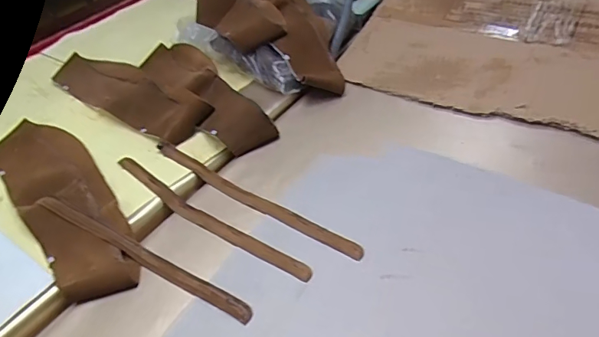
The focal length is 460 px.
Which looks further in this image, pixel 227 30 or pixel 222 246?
pixel 227 30

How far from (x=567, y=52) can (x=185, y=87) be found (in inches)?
22.27

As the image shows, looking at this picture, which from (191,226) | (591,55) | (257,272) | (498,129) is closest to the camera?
(257,272)

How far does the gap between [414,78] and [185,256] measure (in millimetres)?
424

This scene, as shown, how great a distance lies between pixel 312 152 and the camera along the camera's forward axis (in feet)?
1.998

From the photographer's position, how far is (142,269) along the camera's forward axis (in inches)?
19.53

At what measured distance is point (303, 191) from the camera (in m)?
0.556

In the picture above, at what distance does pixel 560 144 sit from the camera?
1.896ft

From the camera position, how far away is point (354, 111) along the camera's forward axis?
669mm

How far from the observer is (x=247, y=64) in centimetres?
73.3

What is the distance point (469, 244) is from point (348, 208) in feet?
0.442

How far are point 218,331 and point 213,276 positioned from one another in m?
0.063

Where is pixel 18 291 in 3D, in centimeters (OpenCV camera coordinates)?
(-29.1, 12.8, 48.0)

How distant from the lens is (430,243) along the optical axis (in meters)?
0.492

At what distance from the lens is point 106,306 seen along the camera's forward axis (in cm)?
46.6

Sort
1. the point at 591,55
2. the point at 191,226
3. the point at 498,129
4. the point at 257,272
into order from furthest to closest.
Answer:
the point at 591,55
the point at 498,129
the point at 191,226
the point at 257,272

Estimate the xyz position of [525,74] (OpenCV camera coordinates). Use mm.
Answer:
(321, -133, 658)

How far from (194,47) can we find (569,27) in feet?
1.951

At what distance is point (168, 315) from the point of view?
1.492ft

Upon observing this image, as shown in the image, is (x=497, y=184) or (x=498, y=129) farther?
(x=498, y=129)

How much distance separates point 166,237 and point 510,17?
2.054 feet

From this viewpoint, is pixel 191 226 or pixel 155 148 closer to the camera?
pixel 191 226

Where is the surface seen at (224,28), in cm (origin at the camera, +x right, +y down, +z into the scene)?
(-12.2, -22.6, 74.7)
